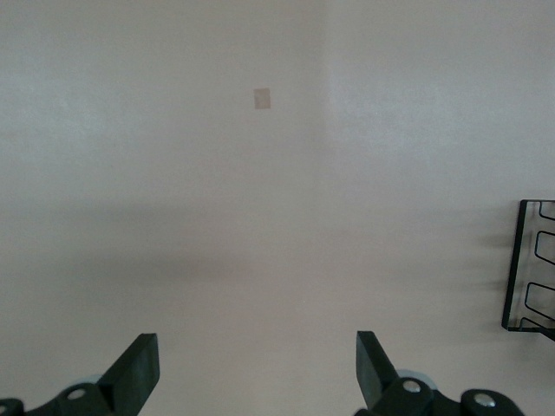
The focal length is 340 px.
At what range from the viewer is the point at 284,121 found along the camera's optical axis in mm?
511

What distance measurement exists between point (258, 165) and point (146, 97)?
195mm

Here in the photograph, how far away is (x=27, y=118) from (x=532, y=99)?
772 mm

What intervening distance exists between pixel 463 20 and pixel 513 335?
0.526 metres

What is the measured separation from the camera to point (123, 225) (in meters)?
0.528

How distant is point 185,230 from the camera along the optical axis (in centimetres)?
53.3

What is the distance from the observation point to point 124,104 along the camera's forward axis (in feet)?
1.640

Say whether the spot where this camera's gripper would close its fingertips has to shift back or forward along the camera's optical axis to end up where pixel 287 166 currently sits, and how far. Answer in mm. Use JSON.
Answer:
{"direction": "forward", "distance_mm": 358}

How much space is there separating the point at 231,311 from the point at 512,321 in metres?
0.479

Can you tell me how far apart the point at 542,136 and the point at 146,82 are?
2.032 feet

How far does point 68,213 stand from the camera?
0.523m

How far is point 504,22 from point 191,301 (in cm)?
64.7

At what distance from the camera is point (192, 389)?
22.70 inches

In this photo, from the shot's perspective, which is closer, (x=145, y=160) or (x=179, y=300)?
(x=145, y=160)

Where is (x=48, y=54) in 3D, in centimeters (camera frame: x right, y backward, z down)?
(-33.8, -48.5, -23.0)

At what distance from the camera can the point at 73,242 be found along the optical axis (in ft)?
1.738

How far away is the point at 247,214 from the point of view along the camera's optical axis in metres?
0.532

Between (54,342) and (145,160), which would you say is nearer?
(145,160)

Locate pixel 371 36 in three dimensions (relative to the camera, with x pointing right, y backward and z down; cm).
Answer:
(13.6, -49.6, -26.0)

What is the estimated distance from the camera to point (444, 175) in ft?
1.746

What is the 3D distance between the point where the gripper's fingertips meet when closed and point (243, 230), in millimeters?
376

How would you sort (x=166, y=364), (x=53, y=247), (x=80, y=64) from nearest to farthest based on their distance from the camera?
1. (x=80, y=64)
2. (x=53, y=247)
3. (x=166, y=364)

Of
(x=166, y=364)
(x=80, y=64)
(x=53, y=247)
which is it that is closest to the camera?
(x=80, y=64)

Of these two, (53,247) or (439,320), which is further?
(439,320)

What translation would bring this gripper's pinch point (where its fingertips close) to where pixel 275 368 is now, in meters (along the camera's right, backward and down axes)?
(0.002, -0.411, 0.208)

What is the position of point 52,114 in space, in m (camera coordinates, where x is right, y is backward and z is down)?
(-0.341, -0.498, -0.145)

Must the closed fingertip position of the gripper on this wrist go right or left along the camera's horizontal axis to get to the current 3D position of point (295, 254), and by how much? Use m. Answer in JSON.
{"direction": "right", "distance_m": 0.035}
